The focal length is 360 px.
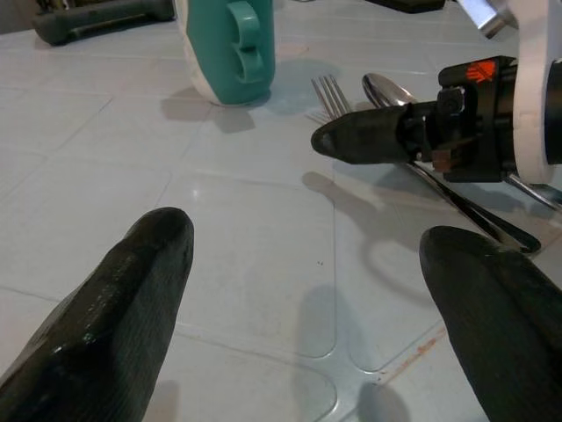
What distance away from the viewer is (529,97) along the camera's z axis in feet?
0.466

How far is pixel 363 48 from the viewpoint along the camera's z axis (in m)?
0.412

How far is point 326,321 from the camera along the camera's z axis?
155mm

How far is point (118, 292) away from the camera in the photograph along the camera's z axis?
0.203 feet

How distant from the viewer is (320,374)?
0.455 feet

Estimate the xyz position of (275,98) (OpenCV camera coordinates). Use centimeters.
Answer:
(-0.8, -10.0, 31.7)

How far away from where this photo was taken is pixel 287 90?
1.082 ft

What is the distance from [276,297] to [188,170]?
0.392 feet

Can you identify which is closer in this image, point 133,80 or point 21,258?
point 21,258

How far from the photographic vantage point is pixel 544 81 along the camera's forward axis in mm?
140

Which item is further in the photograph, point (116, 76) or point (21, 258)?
point (116, 76)

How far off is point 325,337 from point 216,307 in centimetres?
5.1

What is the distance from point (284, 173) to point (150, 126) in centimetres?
13.1

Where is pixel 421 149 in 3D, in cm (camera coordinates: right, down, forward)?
(7.0, -3.1, 18.0)

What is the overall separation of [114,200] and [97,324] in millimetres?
182

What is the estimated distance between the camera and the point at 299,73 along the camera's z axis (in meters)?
0.360

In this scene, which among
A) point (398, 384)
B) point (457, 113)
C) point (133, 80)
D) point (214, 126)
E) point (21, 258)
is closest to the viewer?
point (398, 384)

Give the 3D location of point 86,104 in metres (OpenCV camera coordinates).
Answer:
(-0.185, -0.100, 0.331)

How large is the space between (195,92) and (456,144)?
25.0 centimetres

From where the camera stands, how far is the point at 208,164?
0.245m

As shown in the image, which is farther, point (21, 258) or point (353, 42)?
point (353, 42)

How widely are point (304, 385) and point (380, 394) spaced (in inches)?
1.13

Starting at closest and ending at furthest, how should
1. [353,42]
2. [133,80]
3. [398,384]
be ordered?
[398,384] → [133,80] → [353,42]
